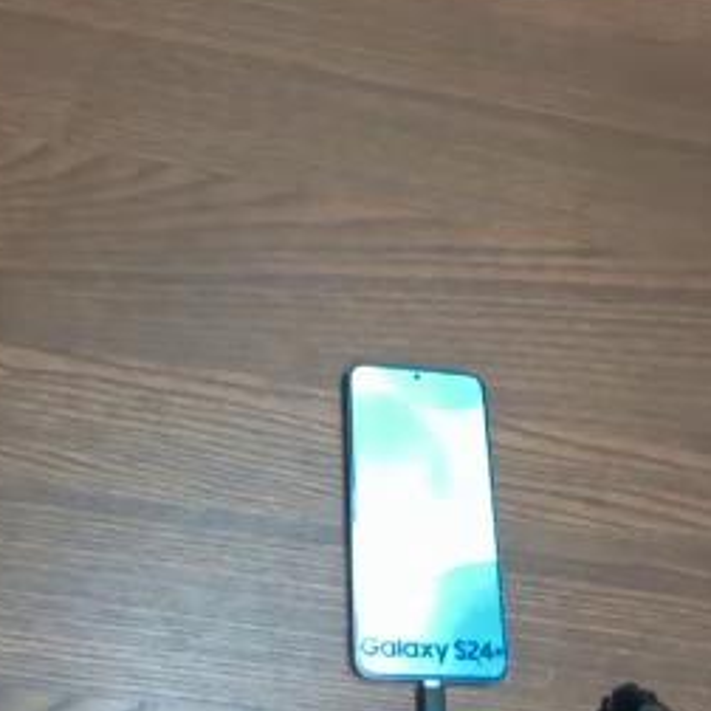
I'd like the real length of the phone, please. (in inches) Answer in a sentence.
The object referred to as the phone is roughly 6.2 inches long.

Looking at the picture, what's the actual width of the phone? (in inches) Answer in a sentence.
Measured across, the phone comes to 2.9 inches.

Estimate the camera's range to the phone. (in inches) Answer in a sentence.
Seen from the camera, the phone lies at a depth of 17.5 inches.

